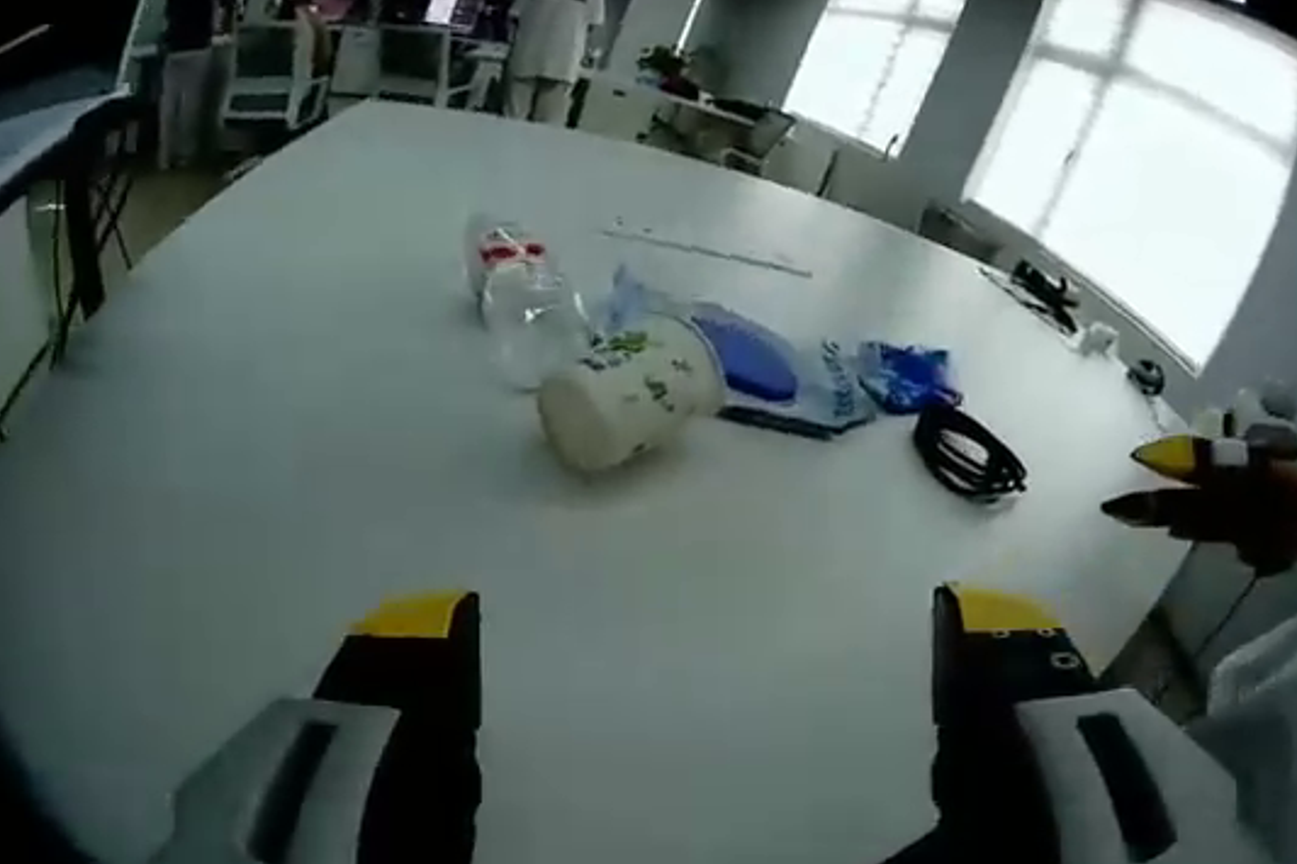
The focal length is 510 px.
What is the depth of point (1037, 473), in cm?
44.1
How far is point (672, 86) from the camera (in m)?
3.317
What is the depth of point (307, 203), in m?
0.379
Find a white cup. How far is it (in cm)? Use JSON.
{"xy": [655, 376], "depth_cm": 25.3}
